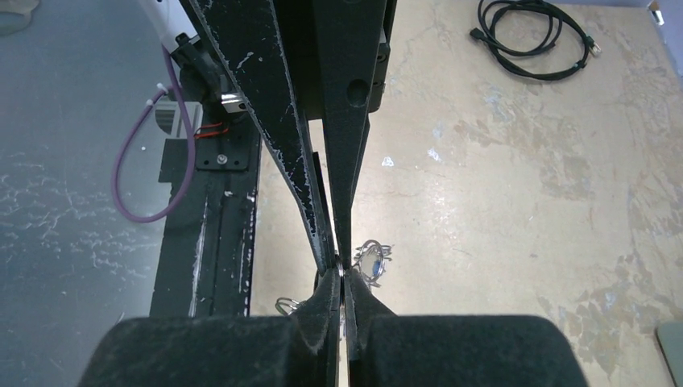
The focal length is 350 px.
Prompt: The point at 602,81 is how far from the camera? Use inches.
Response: 23.1 inches

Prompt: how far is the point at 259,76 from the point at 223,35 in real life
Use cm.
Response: 1.5 centimeters

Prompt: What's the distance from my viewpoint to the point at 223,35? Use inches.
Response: 3.9 inches

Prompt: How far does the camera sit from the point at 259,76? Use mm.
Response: 108 millimeters

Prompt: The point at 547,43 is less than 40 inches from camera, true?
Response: yes

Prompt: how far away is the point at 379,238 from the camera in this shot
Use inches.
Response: 18.1 inches

